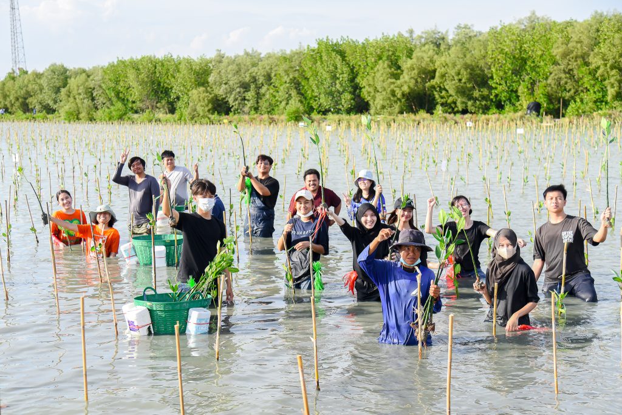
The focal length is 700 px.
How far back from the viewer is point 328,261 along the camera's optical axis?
1113cm

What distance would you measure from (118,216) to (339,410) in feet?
35.5

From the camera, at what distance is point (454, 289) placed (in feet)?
30.2

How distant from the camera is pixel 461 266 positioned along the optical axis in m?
9.26

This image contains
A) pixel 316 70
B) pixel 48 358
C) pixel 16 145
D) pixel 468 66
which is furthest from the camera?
pixel 316 70

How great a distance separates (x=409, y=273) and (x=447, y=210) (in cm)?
933

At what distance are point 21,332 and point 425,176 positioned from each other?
50.9 feet

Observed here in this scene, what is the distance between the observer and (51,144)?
32750mm

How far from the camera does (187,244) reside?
7.36 metres

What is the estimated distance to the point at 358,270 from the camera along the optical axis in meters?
6.85

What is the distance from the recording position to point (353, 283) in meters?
8.55

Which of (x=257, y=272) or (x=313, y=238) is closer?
(x=313, y=238)

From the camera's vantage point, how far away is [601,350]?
681 cm

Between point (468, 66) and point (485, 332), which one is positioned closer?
point (485, 332)

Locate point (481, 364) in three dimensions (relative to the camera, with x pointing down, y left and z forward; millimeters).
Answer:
(1454, -1572, 6426)

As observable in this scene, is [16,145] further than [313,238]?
Yes

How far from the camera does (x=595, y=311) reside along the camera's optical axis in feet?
26.7

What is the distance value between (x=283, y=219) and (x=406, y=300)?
29.1 feet

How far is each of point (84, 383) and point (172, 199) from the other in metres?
5.91

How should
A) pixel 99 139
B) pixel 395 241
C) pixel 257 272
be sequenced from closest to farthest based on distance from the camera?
pixel 395 241
pixel 257 272
pixel 99 139

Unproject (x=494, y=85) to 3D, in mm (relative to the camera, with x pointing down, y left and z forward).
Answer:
(-10364, -15508, 58969)

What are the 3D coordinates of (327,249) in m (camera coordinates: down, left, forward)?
(0.54, -0.20, 8.85)

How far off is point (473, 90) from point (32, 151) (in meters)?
41.8
